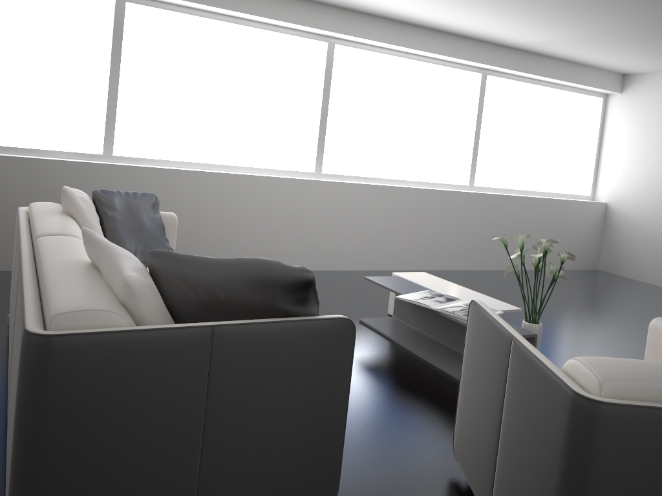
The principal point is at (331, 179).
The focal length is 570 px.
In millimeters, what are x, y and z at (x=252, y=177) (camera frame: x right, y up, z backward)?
(-704, 22, -5104)

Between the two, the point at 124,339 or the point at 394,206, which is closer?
the point at 124,339

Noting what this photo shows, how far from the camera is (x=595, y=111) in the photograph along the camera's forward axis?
7429 mm

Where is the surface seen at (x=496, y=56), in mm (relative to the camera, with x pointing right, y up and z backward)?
(1806, 1349, -6225)

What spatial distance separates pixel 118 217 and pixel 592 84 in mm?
5925

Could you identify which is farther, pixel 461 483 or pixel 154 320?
pixel 461 483

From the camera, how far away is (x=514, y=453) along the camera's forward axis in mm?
1610

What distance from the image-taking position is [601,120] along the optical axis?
24.2 ft

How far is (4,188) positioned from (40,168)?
0.93 ft

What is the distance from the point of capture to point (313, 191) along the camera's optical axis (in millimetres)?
5391

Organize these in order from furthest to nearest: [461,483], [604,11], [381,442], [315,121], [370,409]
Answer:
[315,121] → [604,11] → [370,409] → [381,442] → [461,483]

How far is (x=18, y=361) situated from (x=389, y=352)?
2.36 meters

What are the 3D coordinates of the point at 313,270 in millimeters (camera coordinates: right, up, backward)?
(-171, -870, -5464)

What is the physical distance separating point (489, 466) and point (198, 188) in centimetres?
360

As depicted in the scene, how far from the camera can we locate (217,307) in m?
1.72

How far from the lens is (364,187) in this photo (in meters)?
5.64

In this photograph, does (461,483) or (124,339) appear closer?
(124,339)

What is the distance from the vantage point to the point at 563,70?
6697mm

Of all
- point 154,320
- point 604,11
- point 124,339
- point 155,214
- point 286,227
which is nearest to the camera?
point 124,339

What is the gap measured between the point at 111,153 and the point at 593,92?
19.1 feet

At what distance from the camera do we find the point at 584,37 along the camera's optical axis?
5467 millimetres

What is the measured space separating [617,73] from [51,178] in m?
6.48

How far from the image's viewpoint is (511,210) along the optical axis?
6.54 meters
